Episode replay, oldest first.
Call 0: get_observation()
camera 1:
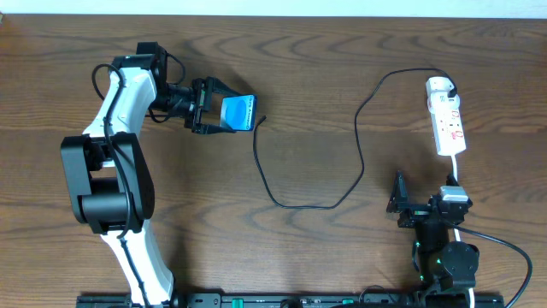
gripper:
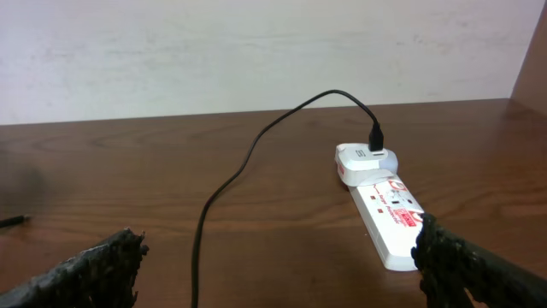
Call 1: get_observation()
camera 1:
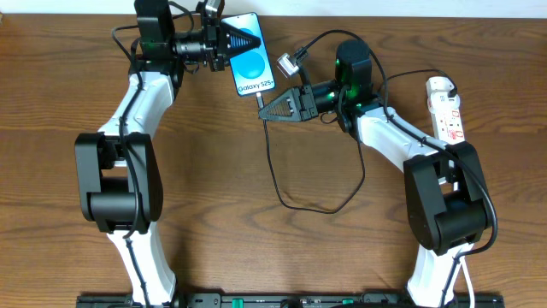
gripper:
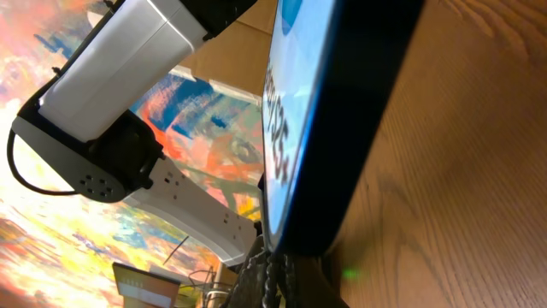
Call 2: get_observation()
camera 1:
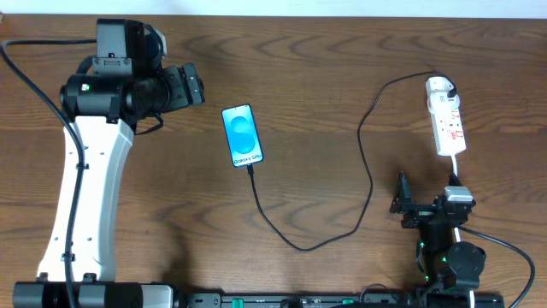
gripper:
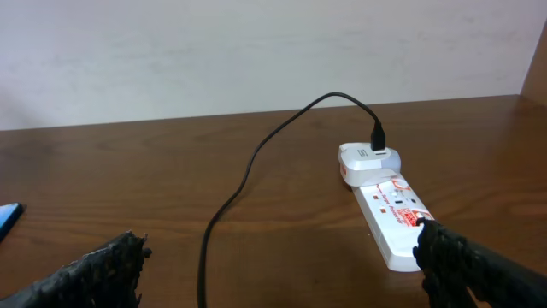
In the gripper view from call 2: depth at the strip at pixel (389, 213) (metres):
0.298
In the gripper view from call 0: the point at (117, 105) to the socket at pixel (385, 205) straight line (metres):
0.573
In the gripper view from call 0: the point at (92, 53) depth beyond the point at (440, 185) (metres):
0.175
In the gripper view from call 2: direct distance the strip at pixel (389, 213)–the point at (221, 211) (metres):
0.199
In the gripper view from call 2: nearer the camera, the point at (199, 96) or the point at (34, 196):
point at (34, 196)
